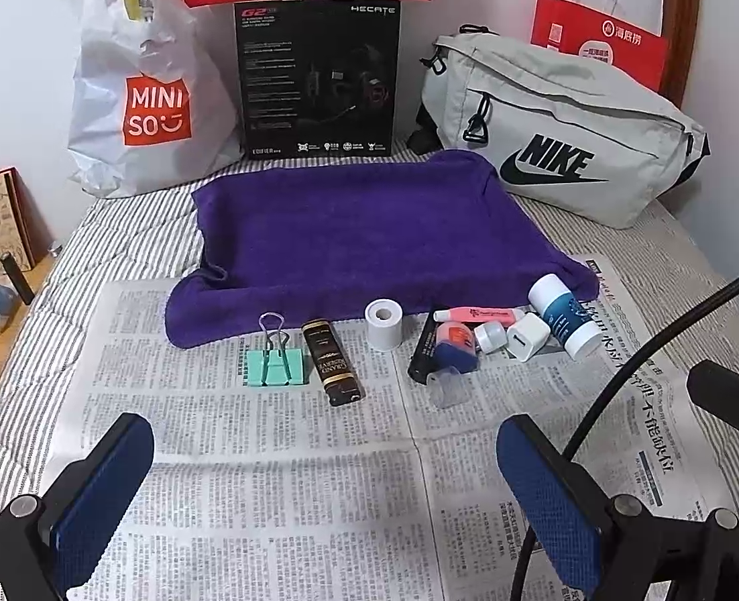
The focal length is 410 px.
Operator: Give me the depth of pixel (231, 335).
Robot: Approximately 327 mm.
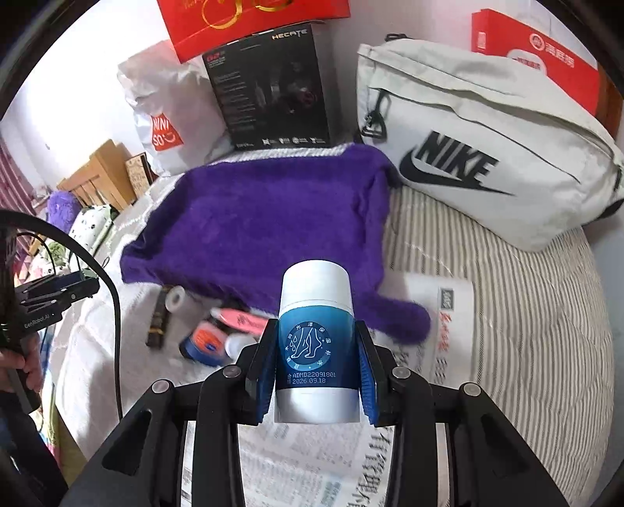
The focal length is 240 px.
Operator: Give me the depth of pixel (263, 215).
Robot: Approximately 301 mm.
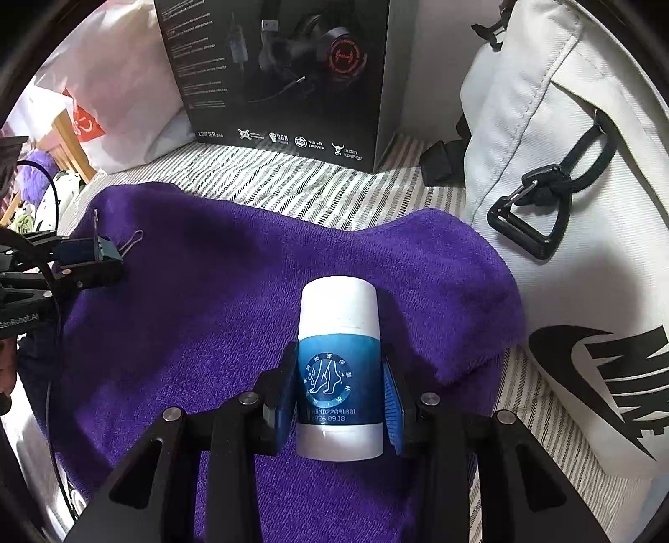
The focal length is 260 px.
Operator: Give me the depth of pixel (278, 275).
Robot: Approximately 140 mm.
